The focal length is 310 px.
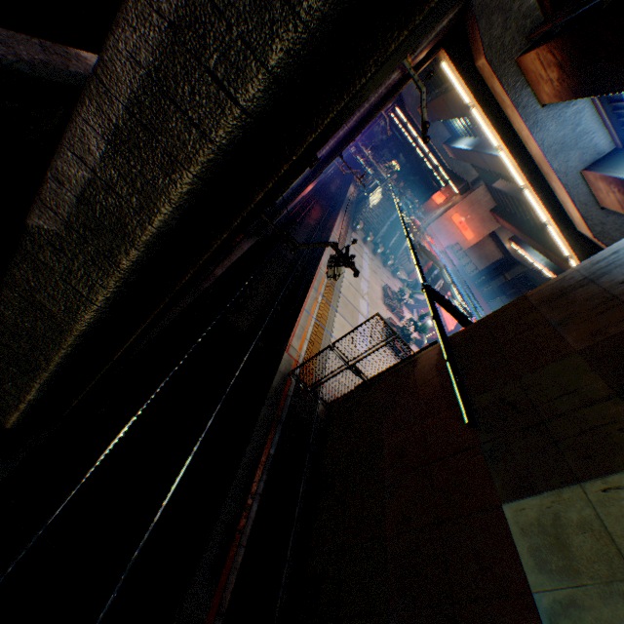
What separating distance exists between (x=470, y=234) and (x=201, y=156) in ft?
162

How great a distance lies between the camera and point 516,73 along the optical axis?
1227 centimetres

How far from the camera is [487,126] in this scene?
14719 millimetres

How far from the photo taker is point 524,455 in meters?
7.00

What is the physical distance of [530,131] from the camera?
515 inches

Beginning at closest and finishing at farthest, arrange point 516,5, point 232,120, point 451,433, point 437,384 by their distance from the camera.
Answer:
point 232,120, point 451,433, point 437,384, point 516,5

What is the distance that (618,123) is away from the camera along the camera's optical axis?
12250mm

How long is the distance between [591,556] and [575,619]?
0.96 m

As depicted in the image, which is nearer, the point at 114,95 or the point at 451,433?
the point at 114,95

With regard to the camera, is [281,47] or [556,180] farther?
[556,180]

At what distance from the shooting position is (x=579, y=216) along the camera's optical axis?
14336mm

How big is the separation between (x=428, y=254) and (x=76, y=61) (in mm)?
18221

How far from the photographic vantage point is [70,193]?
11.3ft

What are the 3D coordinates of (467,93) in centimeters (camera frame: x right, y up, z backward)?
(705, 992, -1414)

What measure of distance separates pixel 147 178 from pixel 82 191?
84cm

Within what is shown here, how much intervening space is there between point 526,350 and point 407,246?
135ft

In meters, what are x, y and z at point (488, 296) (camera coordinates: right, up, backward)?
(36.76, 3.14, -64.81)

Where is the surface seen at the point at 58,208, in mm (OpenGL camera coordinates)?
(-2892, 1187, -3566)

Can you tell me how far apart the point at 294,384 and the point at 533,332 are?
892 cm

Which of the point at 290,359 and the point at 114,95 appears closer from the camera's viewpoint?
the point at 114,95

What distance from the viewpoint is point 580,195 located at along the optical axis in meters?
13.9

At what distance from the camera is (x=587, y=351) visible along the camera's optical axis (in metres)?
7.65

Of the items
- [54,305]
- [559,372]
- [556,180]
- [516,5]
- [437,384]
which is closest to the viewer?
[54,305]
